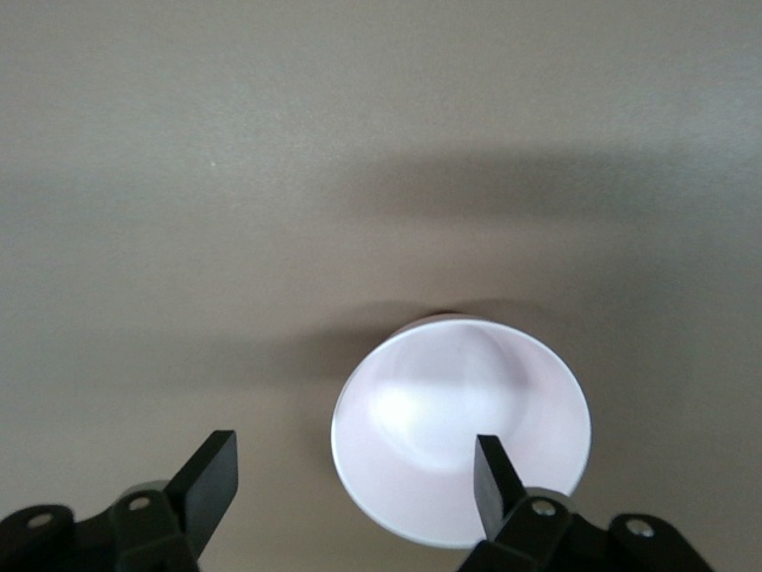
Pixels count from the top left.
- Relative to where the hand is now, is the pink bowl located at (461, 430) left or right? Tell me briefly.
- Should be right.
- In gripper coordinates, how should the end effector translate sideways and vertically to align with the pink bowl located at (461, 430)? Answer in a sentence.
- Move 52 mm right and 21 mm down.
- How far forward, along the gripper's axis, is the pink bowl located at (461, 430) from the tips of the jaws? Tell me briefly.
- 86 mm in the pointing direction.
